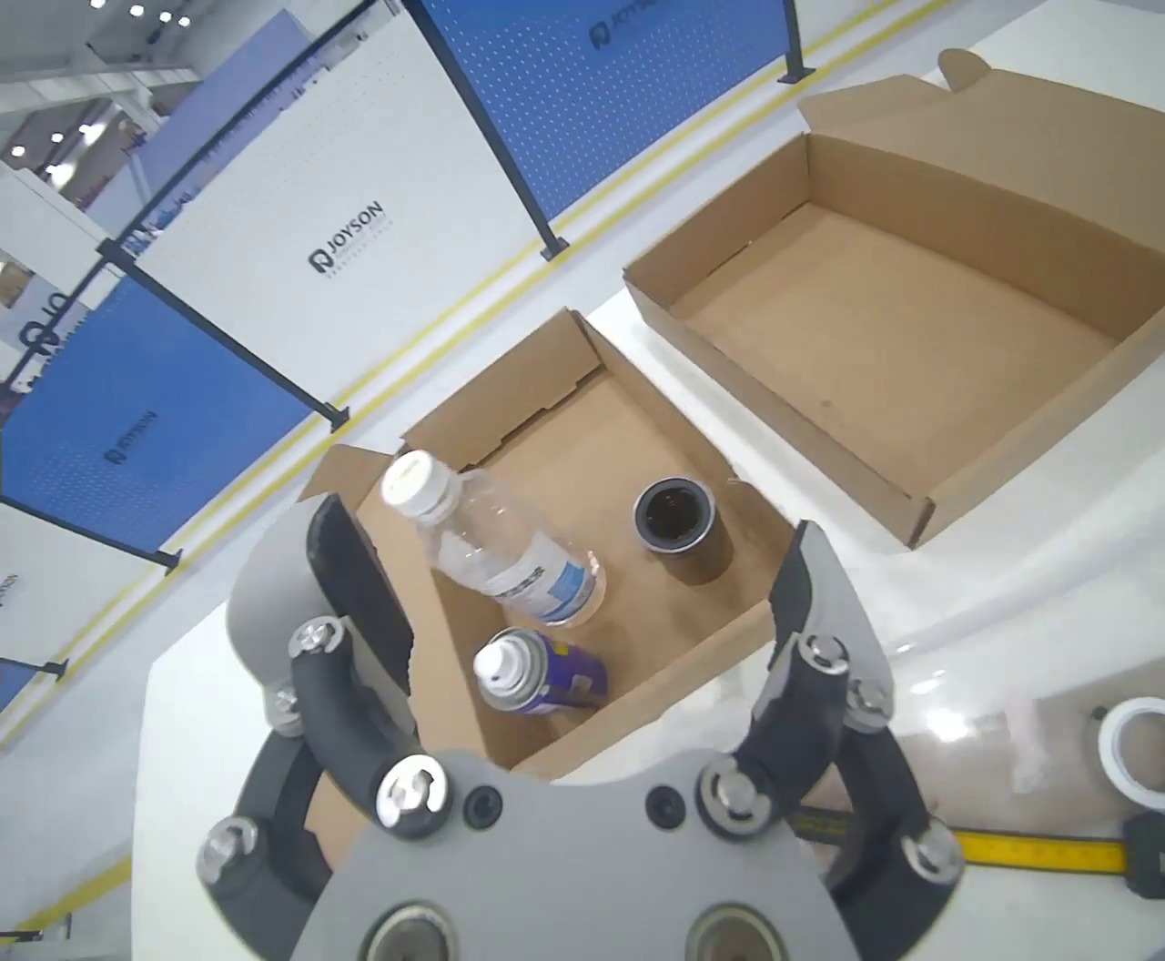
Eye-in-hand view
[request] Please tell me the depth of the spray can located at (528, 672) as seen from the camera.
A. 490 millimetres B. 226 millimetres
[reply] B.
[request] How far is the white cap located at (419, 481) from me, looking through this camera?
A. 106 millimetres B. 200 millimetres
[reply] B.
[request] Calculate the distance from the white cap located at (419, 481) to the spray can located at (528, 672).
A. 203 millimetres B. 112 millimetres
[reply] B.
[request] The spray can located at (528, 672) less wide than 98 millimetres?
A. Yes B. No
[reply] A.
